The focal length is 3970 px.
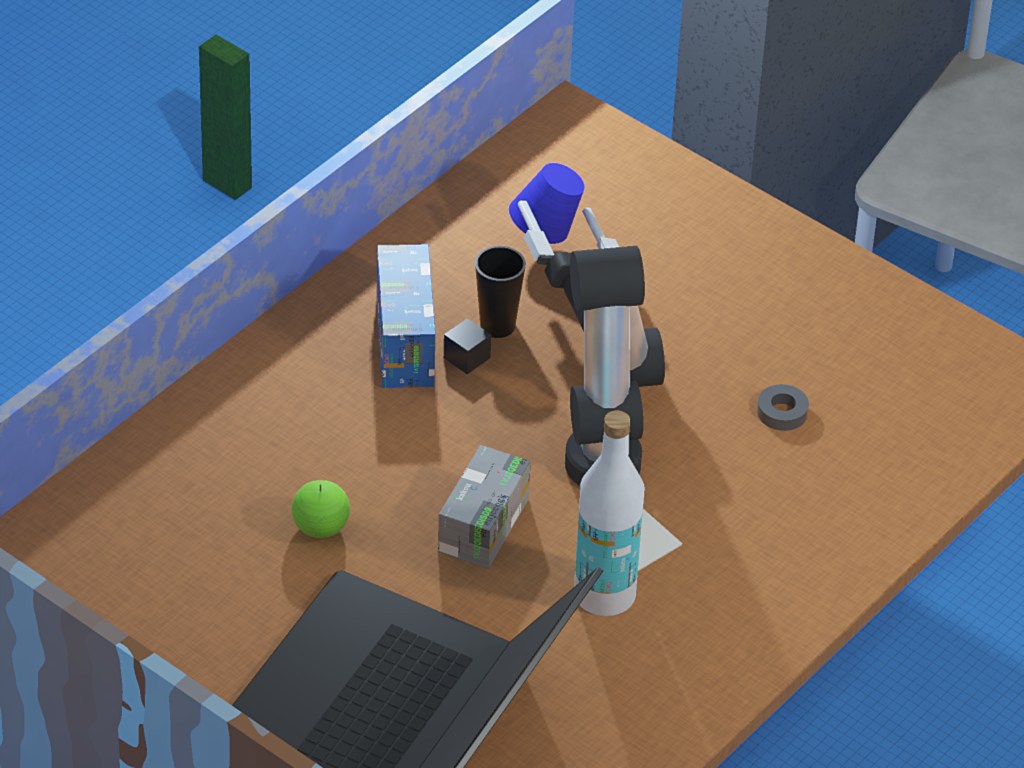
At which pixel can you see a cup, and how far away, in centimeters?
(499,288), 506.7 centimeters

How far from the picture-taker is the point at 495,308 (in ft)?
16.723

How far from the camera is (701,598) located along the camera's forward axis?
4.833 meters

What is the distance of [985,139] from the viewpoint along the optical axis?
609.0 centimetres

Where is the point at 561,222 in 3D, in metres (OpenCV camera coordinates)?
(0.065, -0.211, 5.174)

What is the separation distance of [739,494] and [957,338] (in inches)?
16.28

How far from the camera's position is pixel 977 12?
6161 mm

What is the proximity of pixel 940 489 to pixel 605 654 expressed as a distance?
0.513 meters

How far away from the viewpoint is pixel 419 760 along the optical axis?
462.3cm

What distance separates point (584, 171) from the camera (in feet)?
17.635

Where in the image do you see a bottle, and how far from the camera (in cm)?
[610,522], 469.0 cm

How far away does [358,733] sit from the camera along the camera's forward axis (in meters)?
4.649

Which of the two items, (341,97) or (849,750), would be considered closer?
(849,750)

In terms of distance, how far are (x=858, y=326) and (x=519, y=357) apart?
449mm

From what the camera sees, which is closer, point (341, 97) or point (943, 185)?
point (943, 185)

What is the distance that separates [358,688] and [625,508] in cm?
38.2

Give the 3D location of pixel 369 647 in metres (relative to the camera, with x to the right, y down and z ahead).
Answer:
(-0.170, 0.315, 4.744)

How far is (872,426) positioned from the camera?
505.0cm

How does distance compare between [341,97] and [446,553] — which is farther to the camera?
[341,97]
